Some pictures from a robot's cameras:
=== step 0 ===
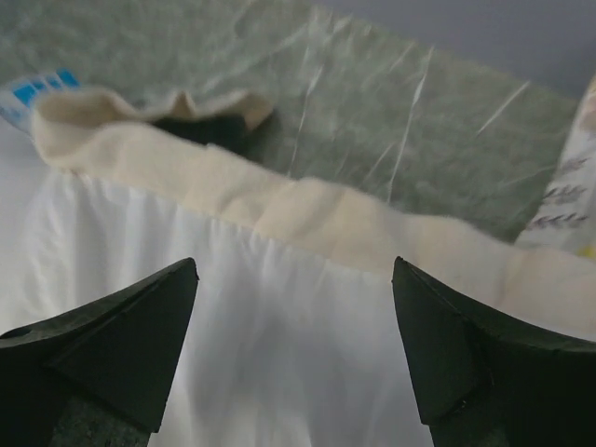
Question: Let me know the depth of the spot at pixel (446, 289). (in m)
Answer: About 0.107 m.

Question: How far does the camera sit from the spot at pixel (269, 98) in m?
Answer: About 0.366 m.

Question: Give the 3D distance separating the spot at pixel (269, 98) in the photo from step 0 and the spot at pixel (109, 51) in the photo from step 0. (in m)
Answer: About 0.195 m.

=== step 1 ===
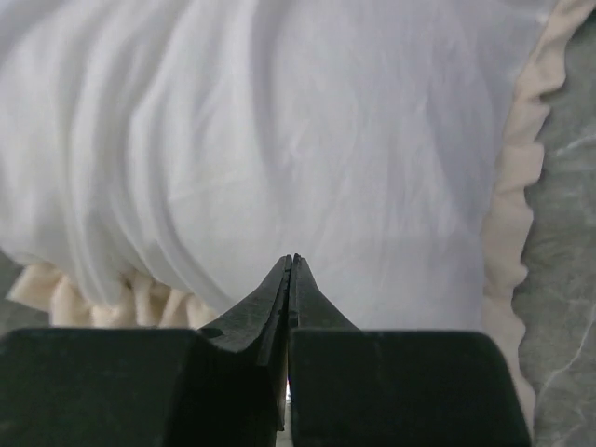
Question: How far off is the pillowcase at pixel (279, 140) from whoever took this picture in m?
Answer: About 0.224 m.

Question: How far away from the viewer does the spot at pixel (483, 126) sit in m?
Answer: About 0.291 m.

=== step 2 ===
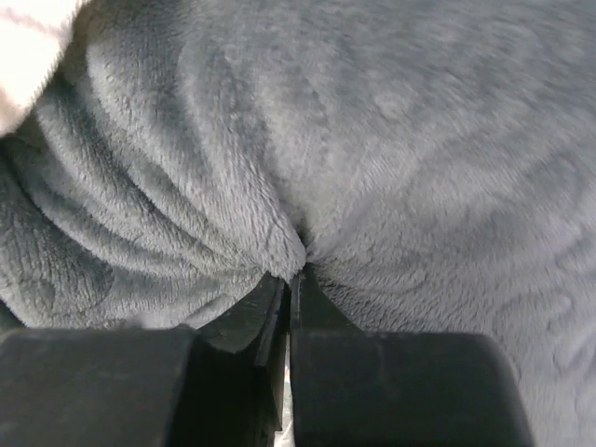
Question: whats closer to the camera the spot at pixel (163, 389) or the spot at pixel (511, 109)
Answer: The spot at pixel (163, 389).

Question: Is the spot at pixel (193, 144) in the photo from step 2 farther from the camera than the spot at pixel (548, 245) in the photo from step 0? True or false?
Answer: False.

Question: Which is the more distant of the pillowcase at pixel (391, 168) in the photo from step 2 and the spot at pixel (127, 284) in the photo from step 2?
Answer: The spot at pixel (127, 284) in the photo from step 2.

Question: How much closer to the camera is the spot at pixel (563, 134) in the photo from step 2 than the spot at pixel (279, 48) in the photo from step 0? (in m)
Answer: 0.258 m.

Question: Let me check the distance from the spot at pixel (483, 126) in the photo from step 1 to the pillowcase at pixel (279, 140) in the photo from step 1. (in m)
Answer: About 0.174 m.

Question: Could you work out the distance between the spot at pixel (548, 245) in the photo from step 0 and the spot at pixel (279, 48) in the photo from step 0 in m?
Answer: About 0.303 m.

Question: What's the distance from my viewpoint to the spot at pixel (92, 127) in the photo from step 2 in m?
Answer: About 0.127 m.

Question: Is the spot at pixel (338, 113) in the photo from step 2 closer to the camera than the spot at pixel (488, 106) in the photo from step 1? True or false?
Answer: True.

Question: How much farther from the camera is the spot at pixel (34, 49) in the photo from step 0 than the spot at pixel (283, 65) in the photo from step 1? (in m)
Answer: 0.188 m.

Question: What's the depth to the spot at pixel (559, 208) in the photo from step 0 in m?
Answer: About 0.289 m.

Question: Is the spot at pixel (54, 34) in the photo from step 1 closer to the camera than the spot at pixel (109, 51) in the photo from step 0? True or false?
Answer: True.

